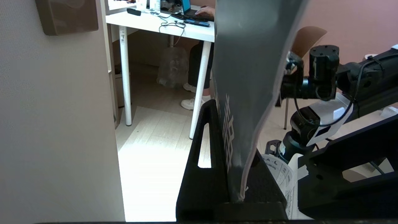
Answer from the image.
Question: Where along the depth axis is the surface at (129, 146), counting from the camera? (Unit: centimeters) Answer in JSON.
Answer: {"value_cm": 129.1}

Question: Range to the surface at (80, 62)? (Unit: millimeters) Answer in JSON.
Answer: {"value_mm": 327}

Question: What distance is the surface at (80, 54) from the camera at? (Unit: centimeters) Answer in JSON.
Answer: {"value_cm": 32.3}

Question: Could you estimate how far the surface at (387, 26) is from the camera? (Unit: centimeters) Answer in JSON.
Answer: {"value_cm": 174.8}

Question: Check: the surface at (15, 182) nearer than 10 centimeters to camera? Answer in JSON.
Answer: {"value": false}

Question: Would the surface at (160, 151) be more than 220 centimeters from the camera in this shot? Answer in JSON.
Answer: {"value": false}

